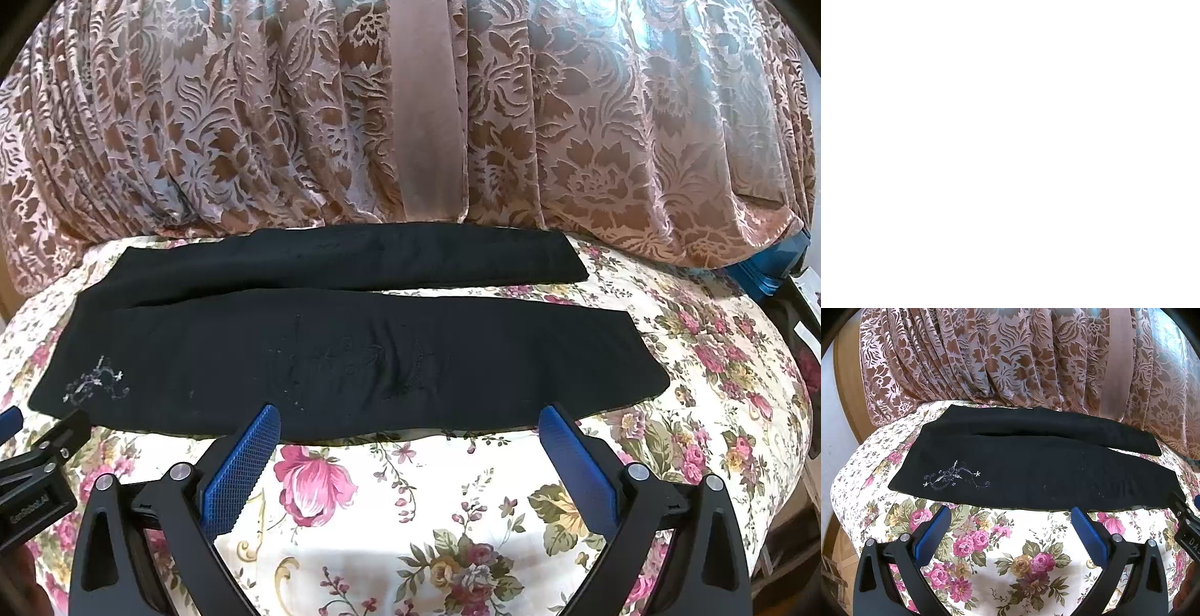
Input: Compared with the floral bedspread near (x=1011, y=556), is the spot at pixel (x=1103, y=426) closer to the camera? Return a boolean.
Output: false
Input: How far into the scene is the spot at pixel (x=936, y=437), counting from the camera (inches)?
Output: 14.6 in
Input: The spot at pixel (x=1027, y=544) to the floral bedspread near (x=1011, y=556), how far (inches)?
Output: 1.2 in
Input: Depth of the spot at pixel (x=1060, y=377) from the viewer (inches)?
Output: 16.7 in
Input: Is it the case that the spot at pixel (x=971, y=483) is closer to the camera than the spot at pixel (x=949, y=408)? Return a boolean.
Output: true
